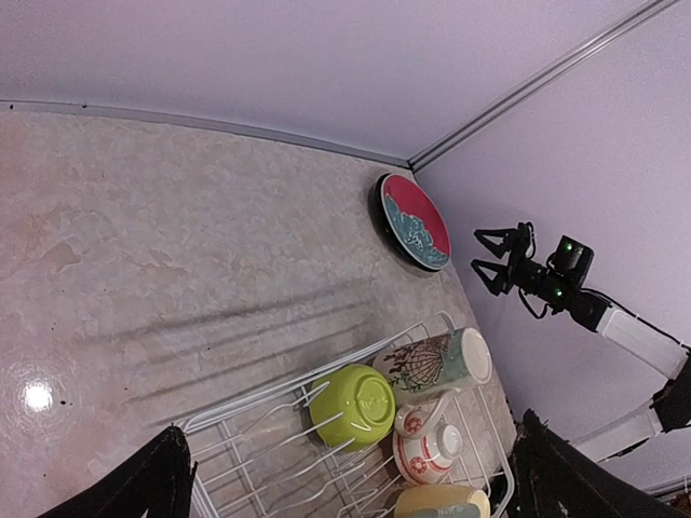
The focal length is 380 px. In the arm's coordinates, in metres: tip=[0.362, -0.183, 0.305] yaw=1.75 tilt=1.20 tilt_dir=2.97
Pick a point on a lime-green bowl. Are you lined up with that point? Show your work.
Lime-green bowl: pixel (358, 393)
Spot straight below the gripper: (133, 460)
Gap right in the picture ~ 0.213 m
Gap up in the picture ~ 0.099 m
Picture right, in the arm's axes = (cos(yaw), sin(yaw)) = (cos(1.75), sin(1.75)) = (-0.178, 0.984)
Picture up, in the arm's axes = (-sin(yaw), cos(yaw)) = (-0.984, -0.178)
Move = gap right * picture right + gap up * picture up = 0.213 * (-0.178, 0.984) + 0.099 * (-0.984, -0.178) = (-0.135, 0.192) m
Target = tip + move = (0.362, -0.183) + (-0.135, 0.192) = (0.227, 0.009) m
Distance to move = sqrt((-0.135)**2 + 0.192**2) = 0.235 m
Lined up (within 0.02 m)? 0.235 >= 0.02, so no
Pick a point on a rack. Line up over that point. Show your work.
Rack: pixel (267, 466)
Spot straight below the gripper: (133, 460)
Gap right in the picture ~ 0.144 m
Gap up in the picture ~ 0.016 m
Picture right, in the arm's axes = (cos(yaw), sin(yaw)) = (cos(1.75), sin(1.75)) = (-0.178, 0.984)
Picture up, in the arm's axes = (-sin(yaw), cos(yaw)) = (-0.984, -0.178)
Move = gap right * picture right + gap up * picture up = 0.144 * (-0.178, 0.984) + 0.016 * (-0.984, -0.178) = (-0.041, 0.139) m
Target = tip + move = (0.362, -0.183) + (-0.041, 0.139) = (0.321, -0.044) m
Distance to move = sqrt((-0.041)**2 + 0.139**2) = 0.145 m
Lined up before moving (within 0.02 m)? 0.145 >= 0.02, so no
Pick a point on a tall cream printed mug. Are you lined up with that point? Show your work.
Tall cream printed mug: pixel (430, 369)
Spot straight below the gripper: (133, 460)
Gap right in the picture ~ 0.293 m
Gap up in the picture ~ 0.131 m
Picture right, in the arm's axes = (cos(yaw), sin(yaw)) = (cos(1.75), sin(1.75)) = (-0.178, 0.984)
Picture up, in the arm's axes = (-sin(yaw), cos(yaw)) = (-0.984, -0.178)
Move = gap right * picture right + gap up * picture up = 0.293 * (-0.178, 0.984) + 0.131 * (-0.984, -0.178) = (-0.181, 0.265) m
Target = tip + move = (0.362, -0.183) + (-0.181, 0.265) = (0.181, 0.082) m
Distance to move = sqrt((-0.181)**2 + 0.265**2) = 0.321 m
Lined up (within 0.02 m)? 0.321 >= 0.02, so no
